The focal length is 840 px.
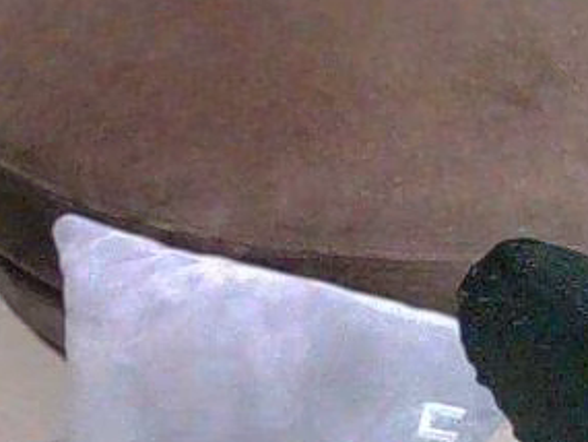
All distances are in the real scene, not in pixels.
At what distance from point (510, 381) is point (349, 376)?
1.197 ft

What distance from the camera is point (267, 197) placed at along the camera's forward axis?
0.482 meters

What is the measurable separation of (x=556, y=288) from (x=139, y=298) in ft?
1.309

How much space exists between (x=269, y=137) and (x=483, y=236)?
0.133m

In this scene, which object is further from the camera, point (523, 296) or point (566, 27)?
point (566, 27)

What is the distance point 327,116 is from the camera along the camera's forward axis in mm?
490

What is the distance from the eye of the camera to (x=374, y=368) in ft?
1.516

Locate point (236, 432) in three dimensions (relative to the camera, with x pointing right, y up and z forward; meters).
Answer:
(-0.032, -0.117, 0.460)

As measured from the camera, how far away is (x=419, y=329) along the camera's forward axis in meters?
0.475

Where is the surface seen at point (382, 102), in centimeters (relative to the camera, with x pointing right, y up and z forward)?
(4.9, 6.7, 49.5)

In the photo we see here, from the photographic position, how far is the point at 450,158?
0.490m

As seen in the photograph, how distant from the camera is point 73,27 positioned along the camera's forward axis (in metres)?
0.516

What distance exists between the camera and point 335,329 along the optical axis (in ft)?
1.530

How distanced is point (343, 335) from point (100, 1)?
10.15 inches

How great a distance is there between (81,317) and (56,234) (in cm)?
5.4

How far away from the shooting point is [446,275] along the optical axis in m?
0.503

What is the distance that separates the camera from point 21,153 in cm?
49.7

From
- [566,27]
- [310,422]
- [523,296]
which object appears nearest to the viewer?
[523,296]

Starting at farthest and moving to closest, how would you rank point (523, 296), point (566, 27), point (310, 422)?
1. point (566, 27)
2. point (310, 422)
3. point (523, 296)

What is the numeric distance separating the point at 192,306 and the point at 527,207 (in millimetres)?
195

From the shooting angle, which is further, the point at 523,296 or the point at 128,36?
the point at 128,36

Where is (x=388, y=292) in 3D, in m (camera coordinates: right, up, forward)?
(0.054, -0.043, 0.507)
